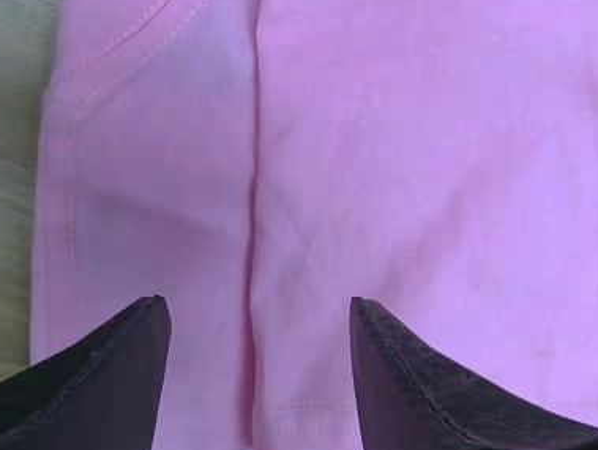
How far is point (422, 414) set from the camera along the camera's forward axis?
78 millimetres

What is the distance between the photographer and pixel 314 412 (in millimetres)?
205

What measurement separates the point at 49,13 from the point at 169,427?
129mm

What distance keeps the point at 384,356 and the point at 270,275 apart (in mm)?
93

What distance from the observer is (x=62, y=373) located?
0.308 ft

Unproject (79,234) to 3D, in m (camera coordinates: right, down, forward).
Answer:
(-0.063, 0.003, 0.175)

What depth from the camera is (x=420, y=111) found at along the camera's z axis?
0.196m

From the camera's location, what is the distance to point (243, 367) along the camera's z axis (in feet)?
0.656

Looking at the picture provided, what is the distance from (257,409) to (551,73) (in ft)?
0.483

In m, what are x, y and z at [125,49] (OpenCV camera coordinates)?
(-0.047, -0.047, 0.167)

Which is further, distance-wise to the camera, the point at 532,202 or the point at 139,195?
the point at 532,202

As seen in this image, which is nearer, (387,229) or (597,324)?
(387,229)

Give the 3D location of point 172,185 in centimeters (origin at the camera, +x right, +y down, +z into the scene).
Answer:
(-3.7, -1.1, 18.0)

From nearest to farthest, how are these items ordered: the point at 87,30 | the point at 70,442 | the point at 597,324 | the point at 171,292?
the point at 70,442 < the point at 87,30 < the point at 171,292 < the point at 597,324

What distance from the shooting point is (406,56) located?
0.191 meters

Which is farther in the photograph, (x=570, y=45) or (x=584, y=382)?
(x=584, y=382)

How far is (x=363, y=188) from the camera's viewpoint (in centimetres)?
19.6

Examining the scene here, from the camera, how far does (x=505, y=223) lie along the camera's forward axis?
0.216 meters

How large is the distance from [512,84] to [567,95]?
0.022m

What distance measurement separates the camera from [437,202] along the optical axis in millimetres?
206

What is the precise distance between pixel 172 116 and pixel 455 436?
0.431 ft

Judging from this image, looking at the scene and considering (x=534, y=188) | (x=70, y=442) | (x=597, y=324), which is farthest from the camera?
(x=597, y=324)

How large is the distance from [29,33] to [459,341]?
0.168m
